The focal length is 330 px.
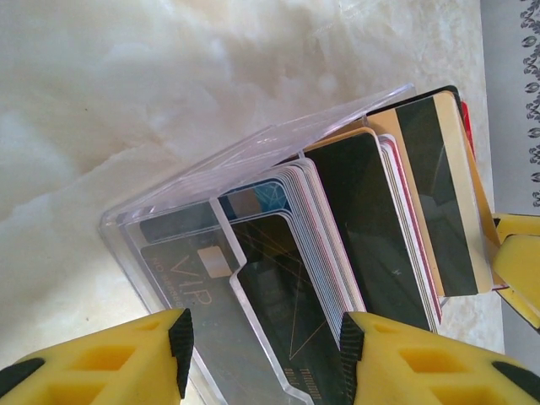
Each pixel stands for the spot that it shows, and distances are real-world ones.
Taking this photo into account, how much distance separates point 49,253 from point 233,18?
0.126 metres

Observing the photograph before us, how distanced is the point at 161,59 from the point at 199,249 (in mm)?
79

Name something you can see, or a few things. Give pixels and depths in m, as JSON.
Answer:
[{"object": "card holder", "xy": [169, 219], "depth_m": 0.101}]

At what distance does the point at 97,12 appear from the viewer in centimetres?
11.4

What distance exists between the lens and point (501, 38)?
17.68 inches

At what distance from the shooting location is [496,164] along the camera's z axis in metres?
0.463

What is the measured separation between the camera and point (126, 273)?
0.384 ft

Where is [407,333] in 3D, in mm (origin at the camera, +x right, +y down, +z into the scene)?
(32, 29, 75)

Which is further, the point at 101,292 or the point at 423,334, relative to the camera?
the point at 101,292

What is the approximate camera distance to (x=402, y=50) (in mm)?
272

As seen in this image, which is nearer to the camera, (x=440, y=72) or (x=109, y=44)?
(x=109, y=44)

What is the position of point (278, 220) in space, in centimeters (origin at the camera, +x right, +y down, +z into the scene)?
(0.4, 0.4, 9.1)

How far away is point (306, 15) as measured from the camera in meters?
0.190

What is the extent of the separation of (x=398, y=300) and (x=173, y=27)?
0.136 metres

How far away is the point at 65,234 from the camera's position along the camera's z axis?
0.105 m

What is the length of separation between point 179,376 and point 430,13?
37.7cm

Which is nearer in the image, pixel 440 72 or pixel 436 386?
pixel 436 386

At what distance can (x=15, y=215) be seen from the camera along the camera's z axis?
9.6 centimetres
